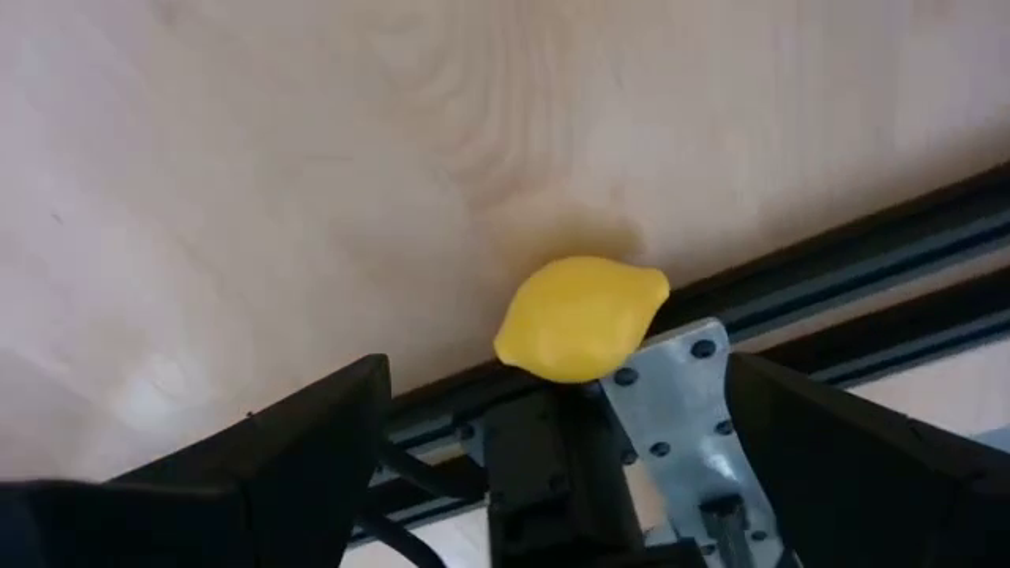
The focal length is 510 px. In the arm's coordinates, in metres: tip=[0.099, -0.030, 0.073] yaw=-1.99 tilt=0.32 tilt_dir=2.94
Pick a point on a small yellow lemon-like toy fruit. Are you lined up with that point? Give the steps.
Small yellow lemon-like toy fruit: pixel (584, 306)
Where the gripper would land: (519, 179)
Offset right in the image ≈ 0.021 m
Offset up in the image ≈ -0.038 m
Image right, in the arm's axes = (cos(yaw), sin(yaw)) = (cos(-1.99), sin(-1.99)) = (-0.407, -0.913)
Image up, in the arm's axes = (-sin(yaw), cos(yaw)) = (0.913, -0.407)
Move = offset right × image right + offset up × image up = 0.021 × (-0.407, -0.913) + (-0.038) × (0.913, -0.407) = (-0.043, -0.004) m
Target = tip + move = (0.099, -0.030) + (-0.043, -0.004) = (0.056, -0.034) m
Length of the move = √((-0.043)² + (-0.004)²) = 0.043 m
Lined up (within 0.02 m)? 0.043 ≥ 0.02, so no
